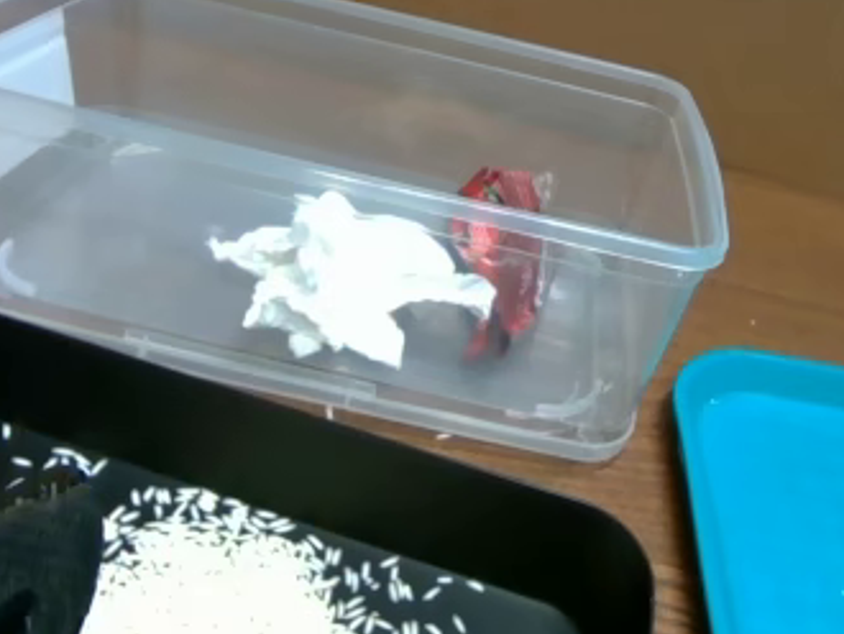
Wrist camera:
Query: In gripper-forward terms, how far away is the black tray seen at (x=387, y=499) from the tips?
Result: approx. 0.13 meters
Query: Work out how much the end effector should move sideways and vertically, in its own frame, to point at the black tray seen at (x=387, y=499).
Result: left by 0.04 meters, then down by 0.13 meters
